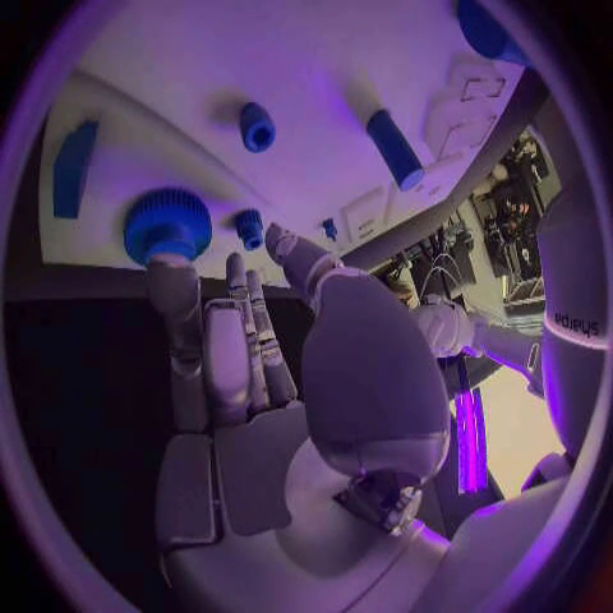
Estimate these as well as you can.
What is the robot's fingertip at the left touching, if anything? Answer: The large blue ridged knob
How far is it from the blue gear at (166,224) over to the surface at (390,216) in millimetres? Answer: approx. 285mm
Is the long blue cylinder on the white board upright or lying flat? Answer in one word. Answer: Upright
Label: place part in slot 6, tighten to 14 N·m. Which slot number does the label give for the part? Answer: Slot 6
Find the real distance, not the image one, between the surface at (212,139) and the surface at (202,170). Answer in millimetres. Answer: approx. 18mm
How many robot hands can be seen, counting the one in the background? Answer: There are two robot hands.
